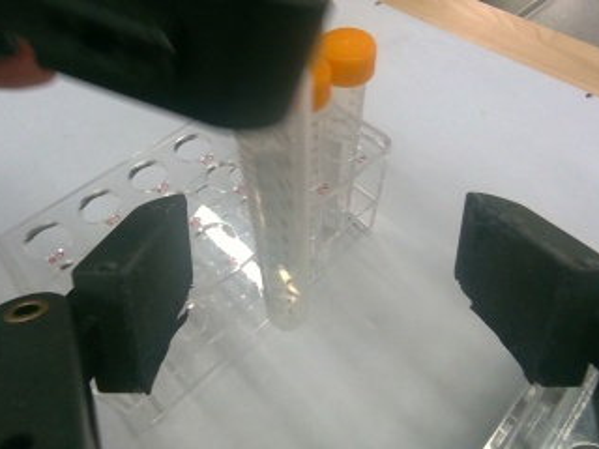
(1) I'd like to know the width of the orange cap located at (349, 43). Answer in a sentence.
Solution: My estimate is 1.7 cm.
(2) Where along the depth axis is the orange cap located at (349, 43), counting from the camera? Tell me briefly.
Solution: Somewhere near 14.1 cm.
